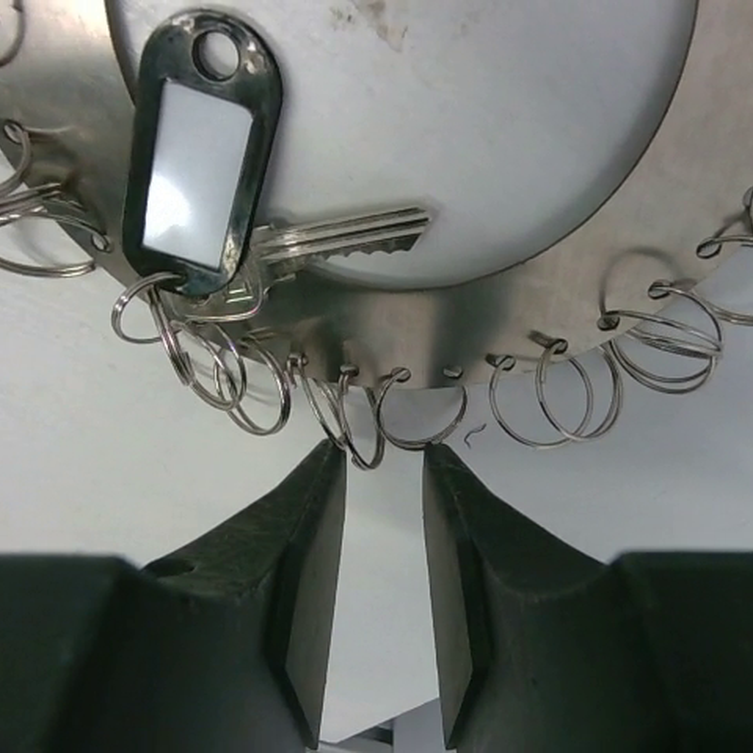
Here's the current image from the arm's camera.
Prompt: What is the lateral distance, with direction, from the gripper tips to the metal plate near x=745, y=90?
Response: right by 57 millimetres

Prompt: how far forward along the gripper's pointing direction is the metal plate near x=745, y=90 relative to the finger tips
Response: 12 millimetres

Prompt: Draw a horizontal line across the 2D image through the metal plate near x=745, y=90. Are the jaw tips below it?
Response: yes

